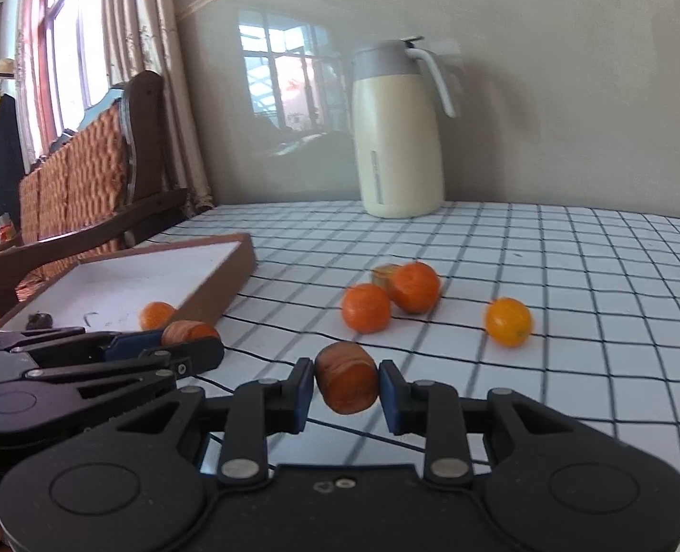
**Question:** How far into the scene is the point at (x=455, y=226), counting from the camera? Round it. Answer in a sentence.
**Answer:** Seen from the camera, the point at (x=455, y=226) lies at a depth of 18 in.

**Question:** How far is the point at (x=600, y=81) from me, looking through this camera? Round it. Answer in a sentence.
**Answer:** The depth of the point at (x=600, y=81) is 15 in.

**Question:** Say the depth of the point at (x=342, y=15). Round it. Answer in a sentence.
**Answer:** Measured from the camera, the point at (x=342, y=15) is 21 in away.

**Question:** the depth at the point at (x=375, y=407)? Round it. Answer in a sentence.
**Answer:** From the viewpoint of this photo, the point at (x=375, y=407) is 8 in away.

